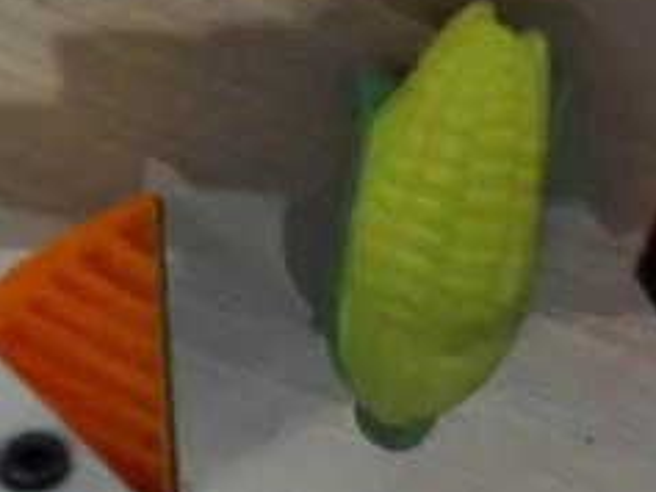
Along the viewing direction, how far away is the surface at [181, 429] (centimeters)?
23.5
what is distance of the vegetable at [444, 211] to the camera
(Unit: centimeters)
17.6
Distance of the surface at [239, 313] from the lens (centimeters)?
21.6
What distance separates the surface at [372, 156] from the camera (centimeters)?
18.0
